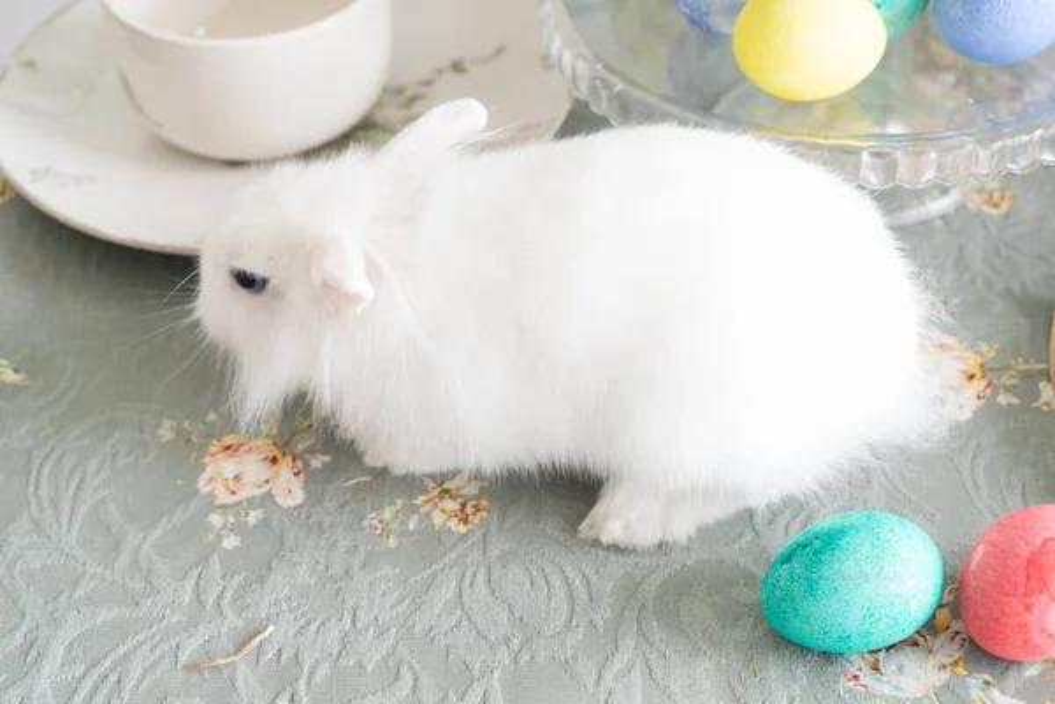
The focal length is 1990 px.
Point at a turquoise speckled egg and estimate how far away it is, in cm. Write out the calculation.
Location: (853, 583)
Edge pixels: (762, 606), (943, 562)
Size in pixels = sqrt((943 - 762)**2 + (606 - 562)**2) = 186 px
Actual size ~ 5.5 cm
Depth = focal length * actual size / size in pixels = 1990 * 5.5 / 186 = 58.8 cm
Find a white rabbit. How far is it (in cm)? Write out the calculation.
Location: (577, 312)
Edge pixels: (203, 270), (925, 359)
Size in pixels = sqrt((925 - 203)**2 + (359 - 270)**2) = 727 px
Actual size ~ 22.6 cm
Depth = focal length * actual size / size in pixels = 1990 * 22.6 / 727 = 61.9 cm
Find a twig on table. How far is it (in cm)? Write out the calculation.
Location: (236, 655)
Edge pixels: (189, 669), (273, 632)
Size in pixels = sqrt((273 - 189)**2 + (669 - 632)**2) = 92 px
Actual size ~ 2.8 cm
Depth = focal length * actual size / size in pixels = 1990 * 2.8 / 92 = 60.6 cm
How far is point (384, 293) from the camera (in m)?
0.612
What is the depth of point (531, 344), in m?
0.611
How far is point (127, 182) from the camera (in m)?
0.750
